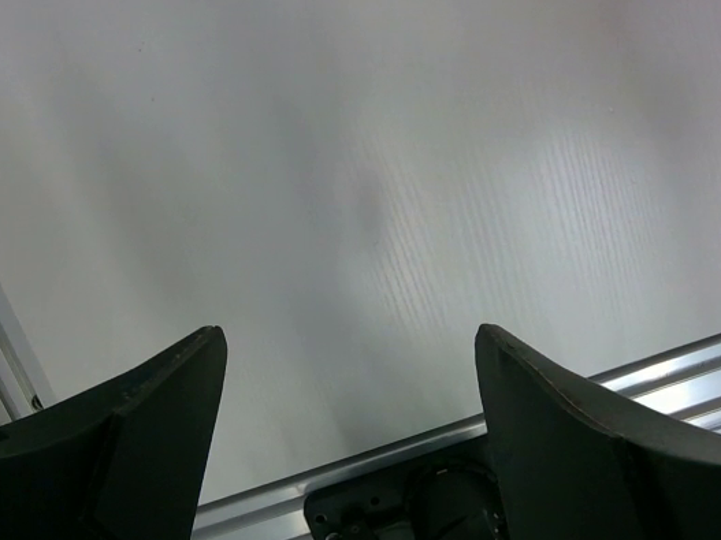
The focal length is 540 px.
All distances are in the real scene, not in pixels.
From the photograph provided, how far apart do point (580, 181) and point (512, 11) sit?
0.11 m

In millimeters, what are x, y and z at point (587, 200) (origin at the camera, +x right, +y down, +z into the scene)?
(143, -44, 340)

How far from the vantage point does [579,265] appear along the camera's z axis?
0.35 meters

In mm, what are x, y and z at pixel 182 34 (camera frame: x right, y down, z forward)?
(-103, -137, 306)

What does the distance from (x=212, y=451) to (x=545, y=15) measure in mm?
348

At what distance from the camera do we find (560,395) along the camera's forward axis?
0.306 ft

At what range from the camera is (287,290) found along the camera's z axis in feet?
1.12

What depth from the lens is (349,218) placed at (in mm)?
333

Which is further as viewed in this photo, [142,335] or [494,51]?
[142,335]

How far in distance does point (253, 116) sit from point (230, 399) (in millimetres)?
183

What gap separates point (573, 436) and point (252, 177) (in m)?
0.27

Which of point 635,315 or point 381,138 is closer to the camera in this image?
point 381,138

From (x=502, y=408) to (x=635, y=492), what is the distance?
0.06 m

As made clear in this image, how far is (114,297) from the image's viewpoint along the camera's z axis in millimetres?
335

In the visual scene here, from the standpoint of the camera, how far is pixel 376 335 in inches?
13.78

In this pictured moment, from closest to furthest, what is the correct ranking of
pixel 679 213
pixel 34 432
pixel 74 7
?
1. pixel 34 432
2. pixel 74 7
3. pixel 679 213

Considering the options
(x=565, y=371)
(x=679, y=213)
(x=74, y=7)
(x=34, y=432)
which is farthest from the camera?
(x=679, y=213)

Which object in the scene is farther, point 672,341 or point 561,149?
point 672,341

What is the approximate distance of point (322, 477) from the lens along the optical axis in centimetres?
36.8

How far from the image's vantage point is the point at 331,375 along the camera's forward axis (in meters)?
0.35

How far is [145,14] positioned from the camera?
30.3cm

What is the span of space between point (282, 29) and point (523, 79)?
14.6 centimetres

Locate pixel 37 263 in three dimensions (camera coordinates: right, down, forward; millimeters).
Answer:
(-203, -4, 328)
